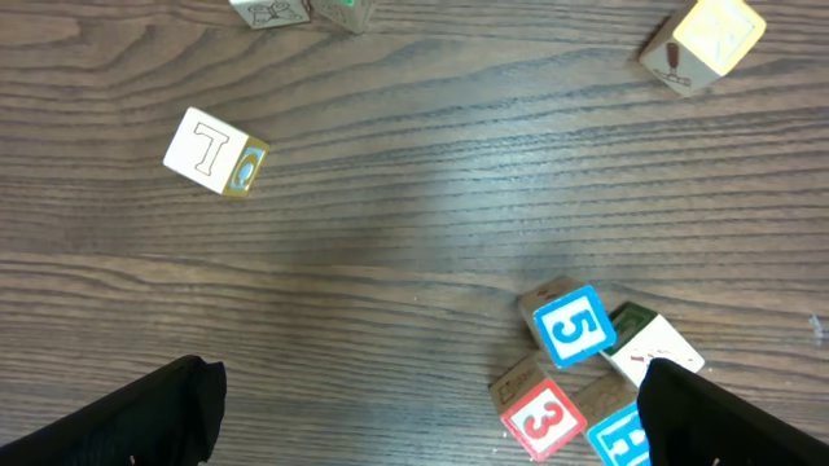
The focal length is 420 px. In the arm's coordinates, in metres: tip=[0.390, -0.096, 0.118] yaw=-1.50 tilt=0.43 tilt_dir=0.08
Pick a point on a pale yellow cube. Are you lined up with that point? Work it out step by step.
Pale yellow cube: pixel (706, 38)
Spot straight below the gripper: (414, 293)
Error right in the image ≈ 0.128 m
Error up in the image ≈ 0.119 m
Image right, in the arm's axes = (cos(yaw), sin(yaw)) = (cos(-1.50), sin(-1.50)) = (0.071, -0.997)
Image up, in the arm's axes = (-sin(yaw), cos(yaw)) = (0.997, 0.071)
Move = error right · image right + error up · image up = 0.128 · (0.071, -0.997) + 0.119 · (0.997, 0.071) = (0.128, -0.119) m
Goal = tip + move = (0.390, -0.096) + (0.128, -0.119) = (0.518, -0.215) m
Length of the move = √(0.128² + (-0.119)²) = 0.175 m
Lined up (within 0.02 m)? 0.175 ≥ 0.02, so no
